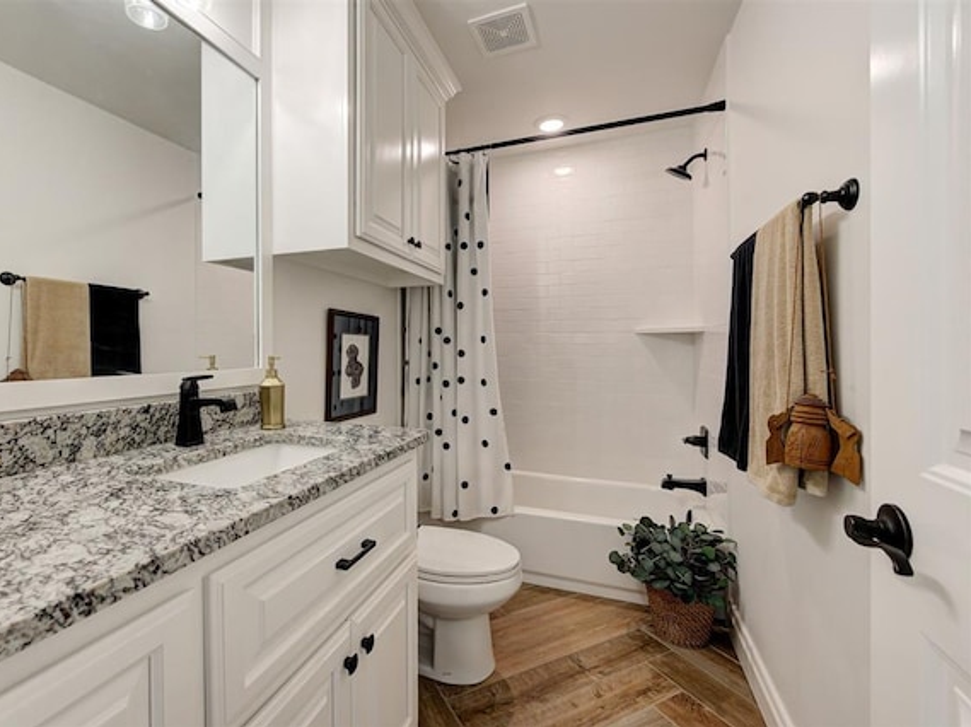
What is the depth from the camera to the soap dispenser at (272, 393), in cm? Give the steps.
Opposite edges: (271, 355), (272, 430)
Actual size parallel to the image plane ≈ 21.9 cm
Apparent size = √((272 − 271)² + (430 − 355)²) = 75 px
Focal length ≈ 480 px
Distance = focal length × actual size ÷ apparent size = 480 × 21.9 ÷ 75 = 140.2 cm
